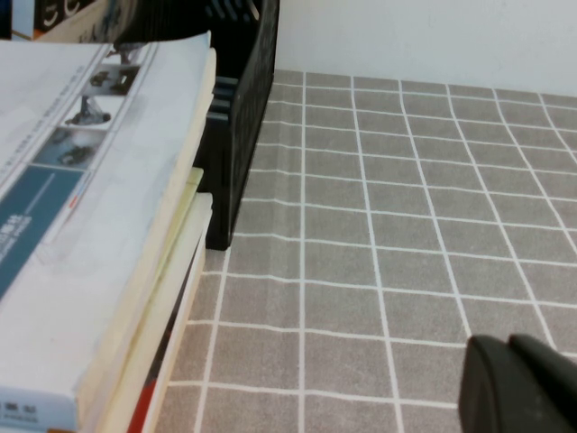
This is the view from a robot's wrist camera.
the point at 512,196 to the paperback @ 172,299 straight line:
0.296 m
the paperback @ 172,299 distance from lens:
0.257 m
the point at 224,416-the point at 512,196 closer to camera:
the point at 224,416
